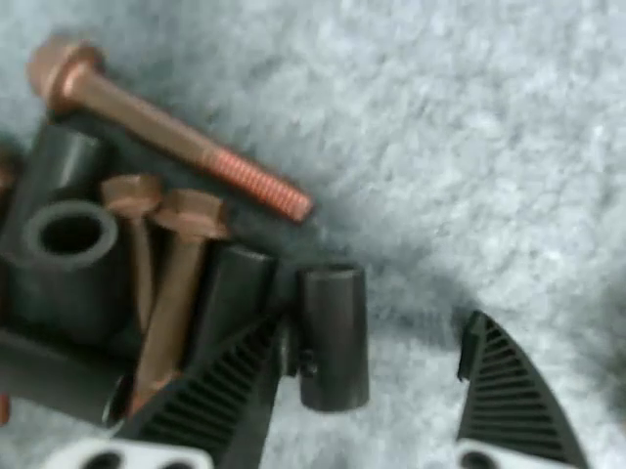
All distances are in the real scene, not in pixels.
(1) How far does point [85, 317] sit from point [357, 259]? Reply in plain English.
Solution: The segment joining point [357, 259] and point [85, 317] has a length of 0.068m.
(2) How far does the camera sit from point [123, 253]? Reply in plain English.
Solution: Along the camera's viewing axis, point [123, 253] is 0.106m out.
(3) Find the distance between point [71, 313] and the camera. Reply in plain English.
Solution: Point [71, 313] lies at roughly 0.104m from the camera.
